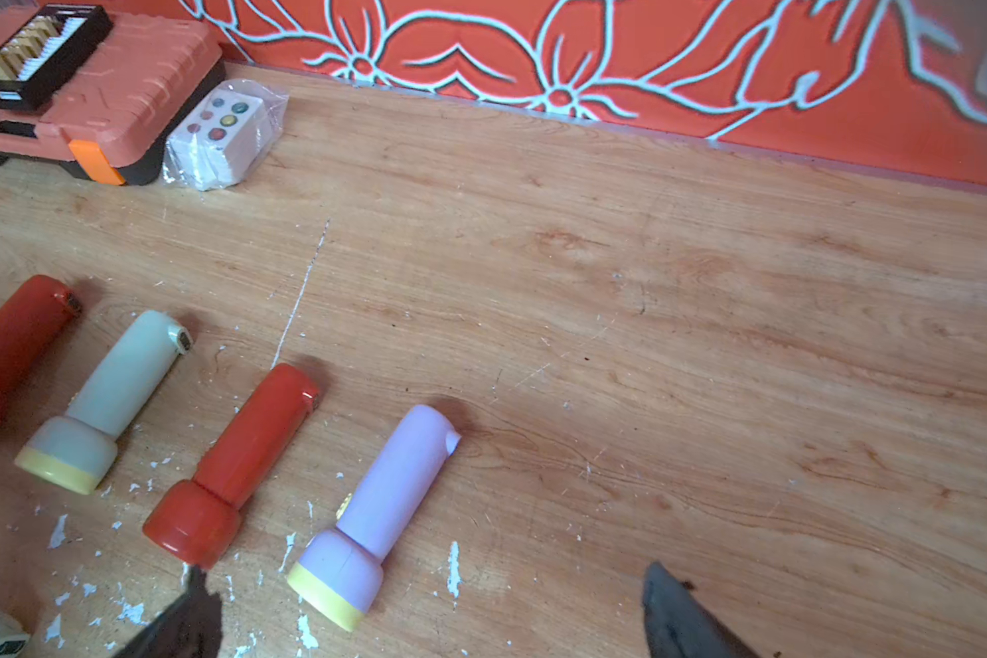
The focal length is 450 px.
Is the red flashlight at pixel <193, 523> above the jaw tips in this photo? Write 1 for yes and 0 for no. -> 1.
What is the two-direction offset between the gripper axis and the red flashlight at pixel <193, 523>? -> You'd move 13.4 centimetres to the left and 10.5 centimetres down.
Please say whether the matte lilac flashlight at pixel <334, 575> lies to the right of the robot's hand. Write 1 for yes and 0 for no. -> 0
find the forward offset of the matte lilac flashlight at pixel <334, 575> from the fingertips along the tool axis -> Approx. 9.4 centimetres.
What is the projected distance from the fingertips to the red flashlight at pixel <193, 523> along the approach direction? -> The red flashlight at pixel <193, 523>: 12.1 centimetres.
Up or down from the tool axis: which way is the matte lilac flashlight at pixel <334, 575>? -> It's down in the gripper's frame.
